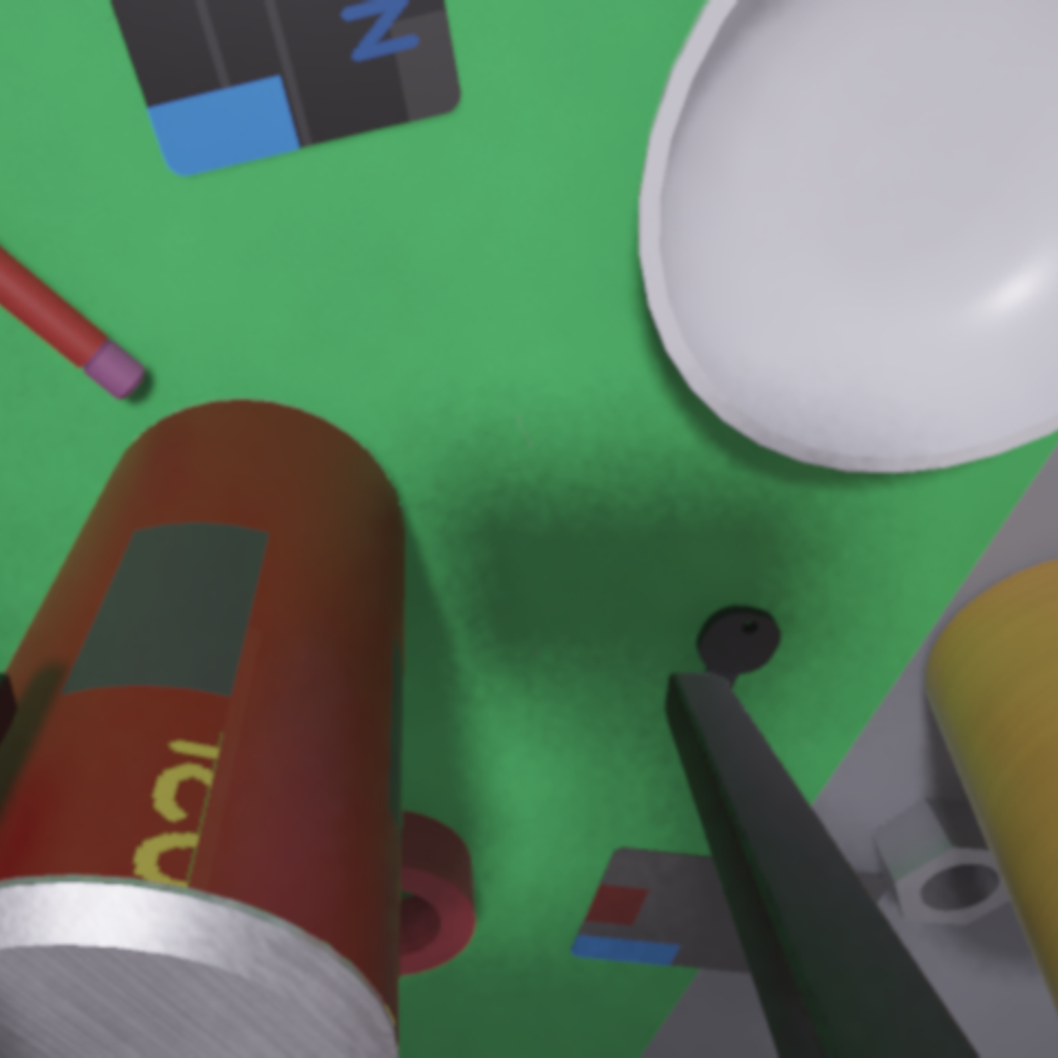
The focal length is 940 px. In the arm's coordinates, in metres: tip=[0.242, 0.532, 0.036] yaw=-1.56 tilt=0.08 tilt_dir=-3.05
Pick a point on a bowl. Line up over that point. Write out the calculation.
Bowl: at (966, 206)
Spot straight below the gripper: (371, 362)
Offset right in the picture: about 0.108 m
Offset up in the picture: about 0.032 m
Picture right, in the arm's axes = (cos(yaw), sin(yaw)) = (cos(-1.56), sin(-1.56)) = (0.011, -1.000)
Picture up, in the arm's axes = (-sin(yaw), cos(yaw)) = (1.000, 0.011)
Move = offset right * picture right + offset up * picture up = 0.108 * (0.011, -1.000) + 0.032 * (1.000, 0.011) = (0.033, -0.108) m
Goal = tip + move = (0.242, 0.532) + (0.033, -0.108) = (0.275, 0.424) m
Distance to move = sqrt(0.033^2 + (-0.108)^2) = 0.113 m
Lined up already (within 0.02 m)? 0.113 >= 0.02, so no
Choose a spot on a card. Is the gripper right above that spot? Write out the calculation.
Card: at (666, 913)
Spot straight below the gripper: (371, 362)
Offset right in the picture: about 0.086 m
Offset up in the picture: about -0.182 m
Picture right, in the arm's axes = (cos(yaw), sin(yaw)) = (cos(-1.56), sin(-1.56)) = (0.011, -1.000)
Picture up, in the arm's axes = (-sin(yaw), cos(yaw)) = (1.000, 0.011)
Move = offset right * picture right + offset up * picture up = 0.086 * (0.011, -1.000) + (-0.182) * (1.000, 0.011) = (-0.181, -0.088) m
Goal = tip + move = (0.242, 0.532) + (-0.181, -0.088) = (0.061, 0.444) m
Distance to move = sqrt((-0.181)^2 + (-0.088)^2) = 0.201 m
Lined up (within 0.02 m)? 0.201 >= 0.02, so no
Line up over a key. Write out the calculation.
Key: at (737, 640)
Spot straight below the gripper: (371, 362)
Offset right in the picture: about 0.086 m
Offset up in the picture: about -0.071 m
Picture right, in the arm's axes = (cos(yaw), sin(yaw)) = (cos(-1.56), sin(-1.56)) = (0.011, -1.000)
Picture up, in the arm's axes = (-sin(yaw), cos(yaw)) = (1.000, 0.011)
Move = offset right * picture right + offset up * picture up = 0.086 * (0.011, -1.000) + (-0.071) * (1.000, 0.011) = (-0.070, -0.087) m
Goal = tip + move = (0.242, 0.532) + (-0.070, -0.087) = (0.172, 0.445) m
Distance to move = sqrt((-0.070)^2 + (-0.087)^2) = 0.112 m
Lined up already (within 0.02 m)? 0.112 >= 0.02, so no
